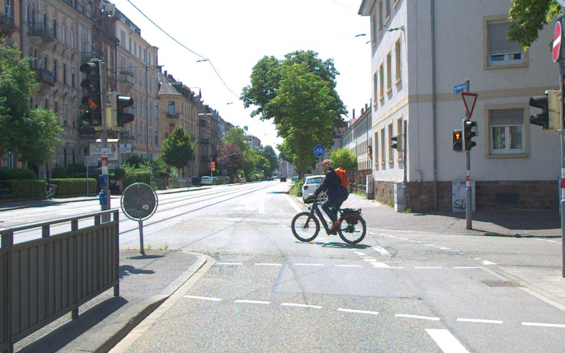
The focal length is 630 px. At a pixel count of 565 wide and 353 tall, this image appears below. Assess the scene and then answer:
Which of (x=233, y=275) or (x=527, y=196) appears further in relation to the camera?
(x=527, y=196)

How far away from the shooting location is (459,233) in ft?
57.4

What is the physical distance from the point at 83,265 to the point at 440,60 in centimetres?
1872

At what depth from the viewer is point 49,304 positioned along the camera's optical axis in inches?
219

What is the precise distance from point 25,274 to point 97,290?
169 cm

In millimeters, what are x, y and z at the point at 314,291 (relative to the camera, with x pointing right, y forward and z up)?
(437, 8643, -1505)

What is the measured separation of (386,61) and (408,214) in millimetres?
8876

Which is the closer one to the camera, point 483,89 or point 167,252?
point 167,252

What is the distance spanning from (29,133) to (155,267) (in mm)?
30696

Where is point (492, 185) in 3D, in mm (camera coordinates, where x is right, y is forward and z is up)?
(7430, 22068, -310)

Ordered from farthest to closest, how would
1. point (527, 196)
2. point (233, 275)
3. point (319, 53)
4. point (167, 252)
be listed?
point (319, 53), point (527, 196), point (167, 252), point (233, 275)

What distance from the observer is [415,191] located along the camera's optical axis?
23094 mm

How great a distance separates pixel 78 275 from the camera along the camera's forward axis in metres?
6.31

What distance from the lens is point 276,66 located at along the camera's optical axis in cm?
6388

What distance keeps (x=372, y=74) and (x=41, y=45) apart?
3213 cm

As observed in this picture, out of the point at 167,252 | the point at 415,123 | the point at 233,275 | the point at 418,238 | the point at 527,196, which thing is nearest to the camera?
the point at 233,275

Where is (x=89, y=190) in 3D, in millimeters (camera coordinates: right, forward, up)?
(-14894, 49447, -1066)

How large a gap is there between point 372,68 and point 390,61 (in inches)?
252

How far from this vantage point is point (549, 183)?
21.2m

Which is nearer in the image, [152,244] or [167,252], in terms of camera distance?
[167,252]

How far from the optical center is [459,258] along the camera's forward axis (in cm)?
1185

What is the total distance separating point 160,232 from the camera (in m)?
17.4

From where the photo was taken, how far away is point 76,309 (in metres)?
6.19
